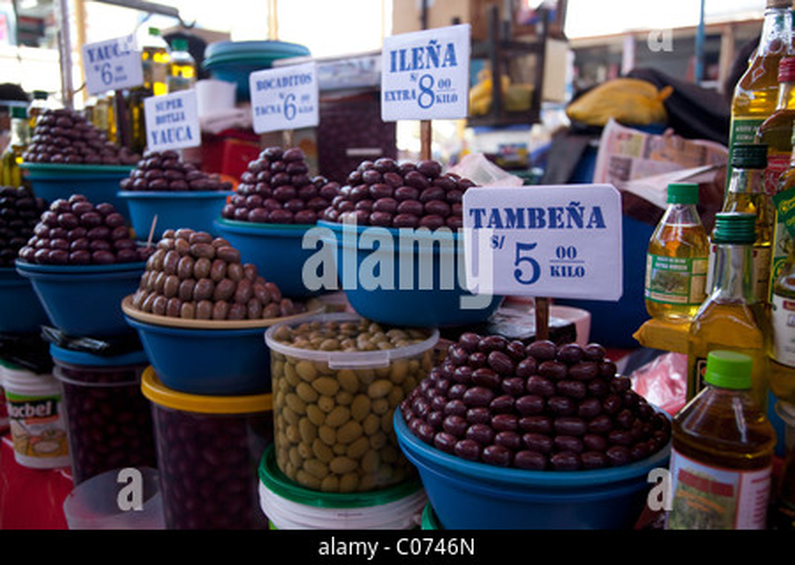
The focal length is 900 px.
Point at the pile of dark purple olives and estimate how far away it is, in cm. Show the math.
Pixel: (532, 406)
Endpoints: (412, 392), (670, 428)
Size in the image = sqrt((670 - 412)**2 + (428 - 392)**2) = 260 px
Physical size ~ 22.9 cm
Depth = focal length * physical size / size in the image = 900 * 22.9 / 260 = 79.3 cm
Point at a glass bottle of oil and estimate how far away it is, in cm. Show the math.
Pixel: (730, 308)
Endpoints: (735, 212), (758, 405)
Size in the image = sqrt((758 - 735)**2 + (405 - 212)**2) = 194 px
Physical size ~ 16.4 cm
Depth = focal length * physical size / size in the image = 900 * 16.4 / 194 = 76.1 cm
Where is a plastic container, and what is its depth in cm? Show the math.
Pixel: (529, 491)
Endpoints: (423, 481), (645, 502)
Size in the image = sqrt((645 - 423)**2 + (502 - 481)**2) = 223 px
Physical size ~ 19.0 cm
Depth = focal length * physical size / size in the image = 900 * 19.0 / 223 = 76.7 cm
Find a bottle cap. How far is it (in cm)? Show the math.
Pixel: (728, 369)
Endpoints: (707, 366), (749, 373)
Size in the image = sqrt((749 - 707)**2 + (373 - 366)**2) = 43 px
Physical size ~ 3.2 cm
Depth = focal length * physical size / size in the image = 900 * 3.2 / 43 = 67.0 cm
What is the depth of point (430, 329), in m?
1.052
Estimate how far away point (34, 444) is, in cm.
154.3
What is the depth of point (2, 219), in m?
1.509
